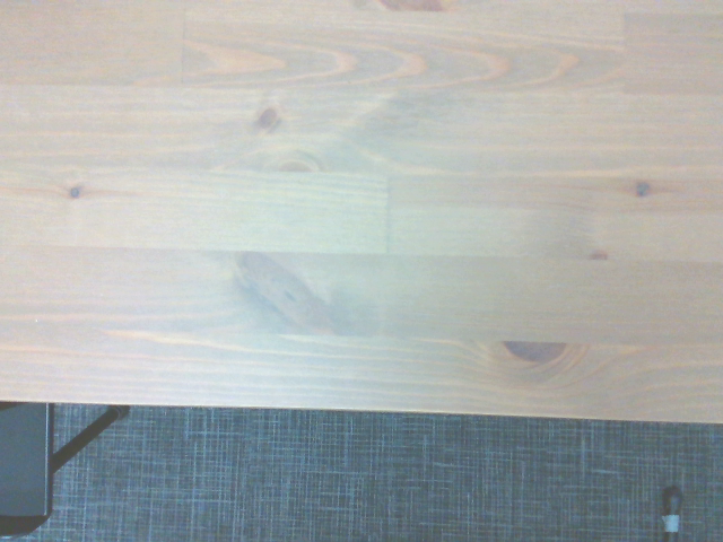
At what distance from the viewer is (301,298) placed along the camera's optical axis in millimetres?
379

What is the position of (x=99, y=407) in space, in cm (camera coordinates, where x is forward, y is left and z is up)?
(113.9, 43.4, -23.5)

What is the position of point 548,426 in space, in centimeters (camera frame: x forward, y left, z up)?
(111.4, -30.0, -26.2)

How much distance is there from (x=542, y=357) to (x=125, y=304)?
0.23 metres

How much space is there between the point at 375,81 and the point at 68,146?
17.7cm

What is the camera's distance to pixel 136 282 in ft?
1.25

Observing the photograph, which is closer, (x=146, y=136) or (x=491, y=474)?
(x=146, y=136)

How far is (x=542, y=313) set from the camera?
37.4cm

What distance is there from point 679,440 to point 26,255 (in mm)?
1044

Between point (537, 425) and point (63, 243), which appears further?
point (537, 425)

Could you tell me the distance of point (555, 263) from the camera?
37.5cm

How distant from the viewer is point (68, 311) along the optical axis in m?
0.38

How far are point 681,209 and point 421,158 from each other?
0.14 meters

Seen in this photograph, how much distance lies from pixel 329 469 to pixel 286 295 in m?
0.81

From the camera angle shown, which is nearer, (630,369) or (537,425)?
(630,369)

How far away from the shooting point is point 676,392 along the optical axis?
0.37 metres

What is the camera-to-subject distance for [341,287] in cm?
37.8

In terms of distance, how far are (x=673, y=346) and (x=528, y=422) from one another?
78.1cm

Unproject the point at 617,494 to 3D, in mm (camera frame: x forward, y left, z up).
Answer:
(1108, -407, -368)

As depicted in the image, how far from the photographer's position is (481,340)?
374 mm

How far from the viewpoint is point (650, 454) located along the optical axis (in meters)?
1.11
